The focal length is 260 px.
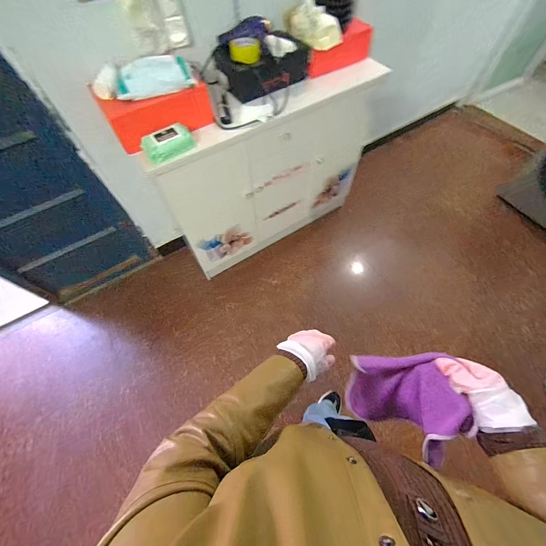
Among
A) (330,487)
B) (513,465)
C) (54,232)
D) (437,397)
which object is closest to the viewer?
(330,487)

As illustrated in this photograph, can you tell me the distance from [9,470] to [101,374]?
18.40 inches

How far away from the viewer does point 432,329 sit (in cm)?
143.8

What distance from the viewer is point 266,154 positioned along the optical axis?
117.7 centimetres

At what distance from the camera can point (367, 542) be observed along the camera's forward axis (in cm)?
18.4

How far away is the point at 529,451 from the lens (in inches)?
13.07

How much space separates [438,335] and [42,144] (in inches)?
84.41

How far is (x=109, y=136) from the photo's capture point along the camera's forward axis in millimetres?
1084

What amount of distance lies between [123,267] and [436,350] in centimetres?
186.9

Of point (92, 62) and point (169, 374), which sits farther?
point (169, 374)

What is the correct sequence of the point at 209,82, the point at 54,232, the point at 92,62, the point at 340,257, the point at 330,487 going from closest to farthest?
the point at 330,487 → the point at 92,62 → the point at 209,82 → the point at 54,232 → the point at 340,257

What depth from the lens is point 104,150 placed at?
109.7 cm

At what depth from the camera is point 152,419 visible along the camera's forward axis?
1266mm

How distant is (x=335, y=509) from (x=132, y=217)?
1496 mm

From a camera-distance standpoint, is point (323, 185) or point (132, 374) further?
point (323, 185)

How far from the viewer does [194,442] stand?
1.048 feet

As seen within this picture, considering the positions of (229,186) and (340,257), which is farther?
(340,257)

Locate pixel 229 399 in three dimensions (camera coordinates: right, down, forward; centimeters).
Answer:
(-6.5, 18.9, 39.0)

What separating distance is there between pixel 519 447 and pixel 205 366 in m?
1.289

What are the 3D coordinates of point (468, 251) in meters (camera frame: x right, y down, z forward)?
(1.339, -0.145, 1.789)

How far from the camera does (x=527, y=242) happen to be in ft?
5.414

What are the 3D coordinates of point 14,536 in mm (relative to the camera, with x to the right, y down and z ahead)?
(-985, 1003, 998)

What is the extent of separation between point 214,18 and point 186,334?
1.395 meters
